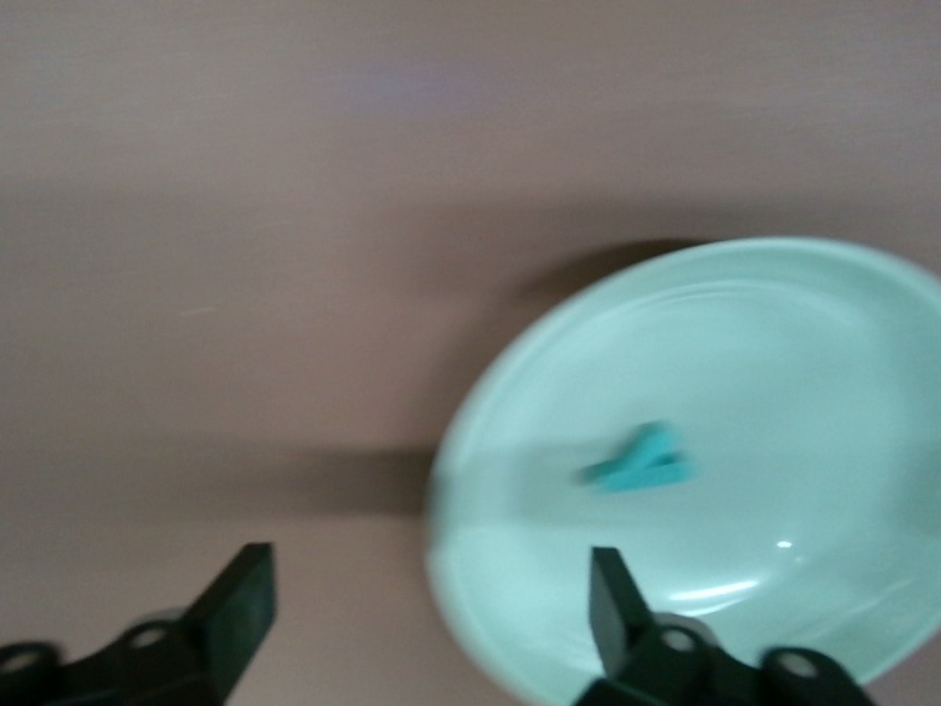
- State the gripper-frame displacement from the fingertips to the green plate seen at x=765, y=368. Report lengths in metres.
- 0.114m to the right, 0.051m up, 0.040m forward
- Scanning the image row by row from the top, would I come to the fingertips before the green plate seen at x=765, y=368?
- no
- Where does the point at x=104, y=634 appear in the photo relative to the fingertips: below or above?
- below
